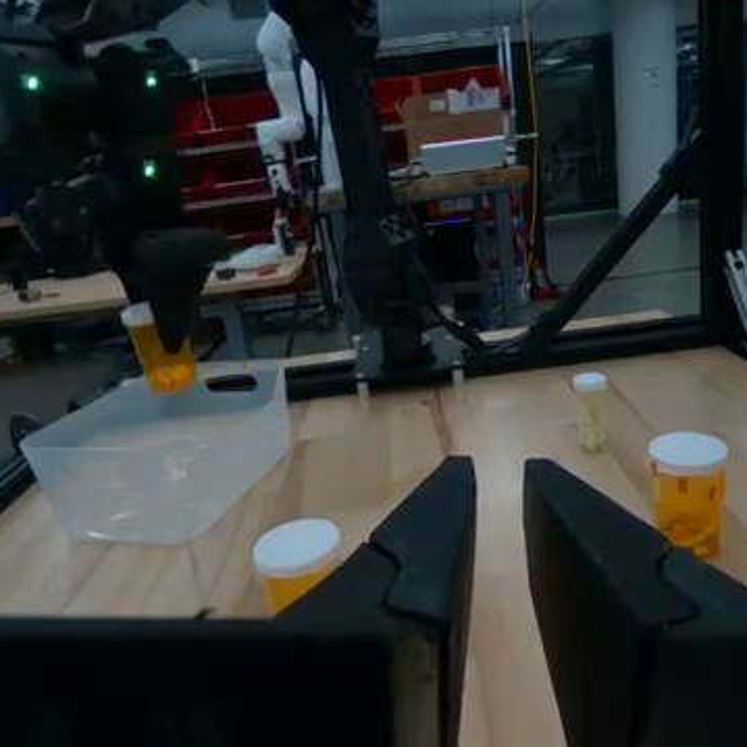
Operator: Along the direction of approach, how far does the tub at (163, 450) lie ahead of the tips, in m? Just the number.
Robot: 0.333
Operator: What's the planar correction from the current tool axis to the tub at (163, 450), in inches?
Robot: left 8.4, then down 6.1
